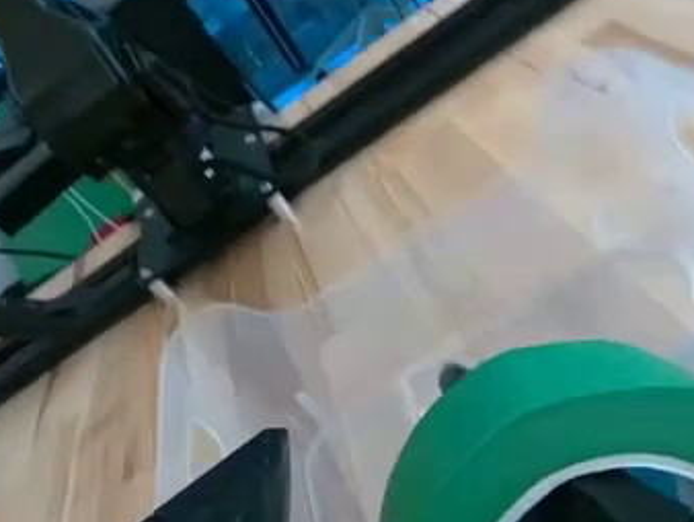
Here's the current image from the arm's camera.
What depth does the camera see the green tape roll at [604, 414] at?
Answer:
Roughly 8.1 cm
What lateral and vertical jog brings the TCP onto the line toward the green tape roll at [604, 414]?
Answer:
Right: 2.1 cm, up: 1.9 cm
